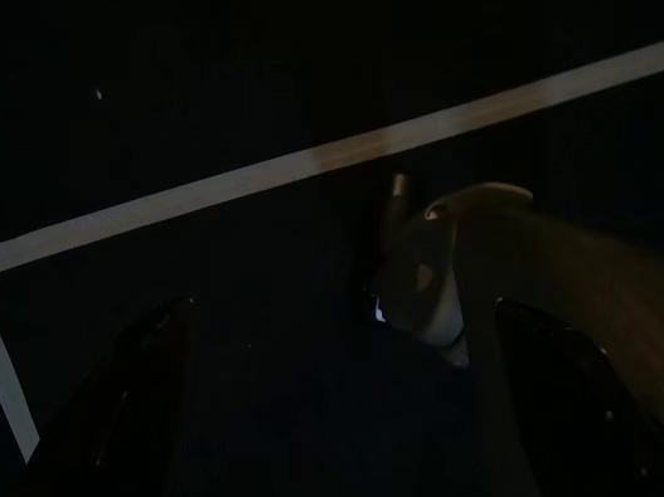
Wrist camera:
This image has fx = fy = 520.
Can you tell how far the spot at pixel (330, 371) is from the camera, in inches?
26.7 in

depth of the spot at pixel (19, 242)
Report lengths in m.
0.620 m

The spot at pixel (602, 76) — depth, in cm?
62.3 cm

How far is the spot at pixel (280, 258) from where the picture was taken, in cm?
64.1 cm

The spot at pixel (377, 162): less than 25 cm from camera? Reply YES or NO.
NO

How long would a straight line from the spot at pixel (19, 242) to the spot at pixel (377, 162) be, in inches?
17.6 in

